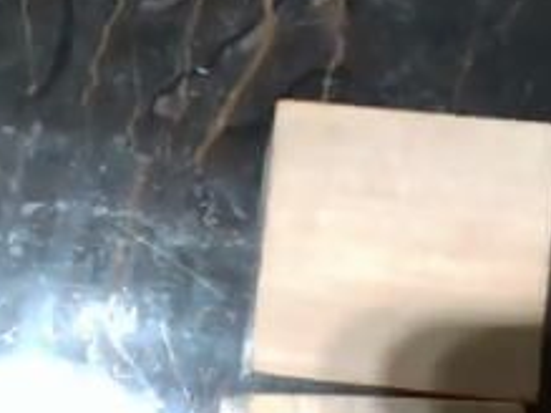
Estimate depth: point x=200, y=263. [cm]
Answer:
24.9 centimeters.
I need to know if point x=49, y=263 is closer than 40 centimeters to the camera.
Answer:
Yes
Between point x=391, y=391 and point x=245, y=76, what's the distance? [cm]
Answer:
Around 8.8 centimeters.
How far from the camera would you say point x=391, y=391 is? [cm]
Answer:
Estimated at 20.0 centimeters.
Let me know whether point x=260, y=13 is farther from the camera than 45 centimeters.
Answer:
No
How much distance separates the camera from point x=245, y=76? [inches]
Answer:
10.1 inches, roughly.
